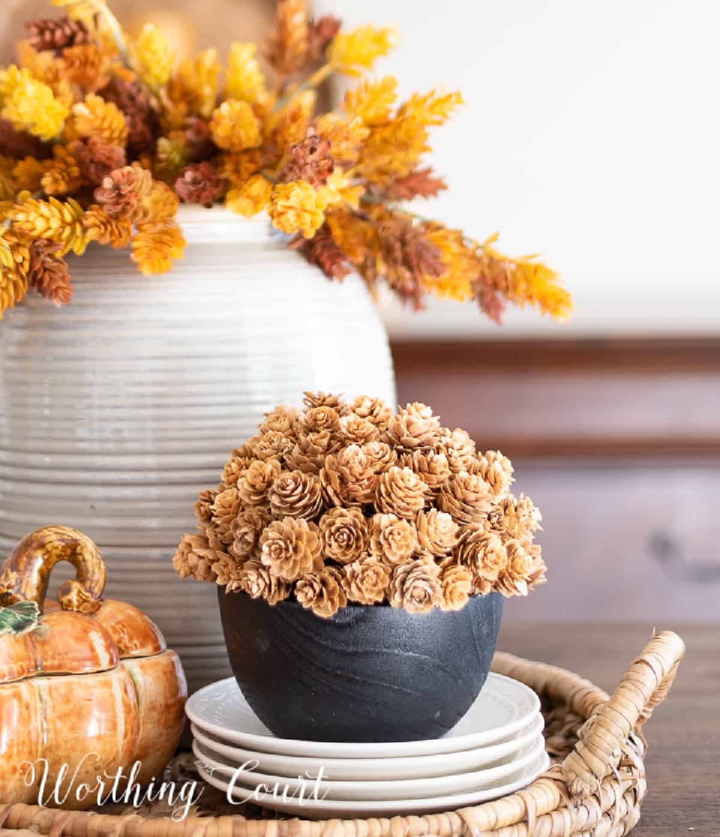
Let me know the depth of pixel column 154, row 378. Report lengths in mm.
About 877 mm
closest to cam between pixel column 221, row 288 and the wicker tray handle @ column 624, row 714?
The wicker tray handle @ column 624, row 714
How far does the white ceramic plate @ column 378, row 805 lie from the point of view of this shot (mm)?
About 706 mm
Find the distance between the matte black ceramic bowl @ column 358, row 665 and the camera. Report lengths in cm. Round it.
About 72 cm
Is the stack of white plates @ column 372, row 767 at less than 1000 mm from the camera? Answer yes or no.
Yes
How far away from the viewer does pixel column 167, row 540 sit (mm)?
About 883 mm
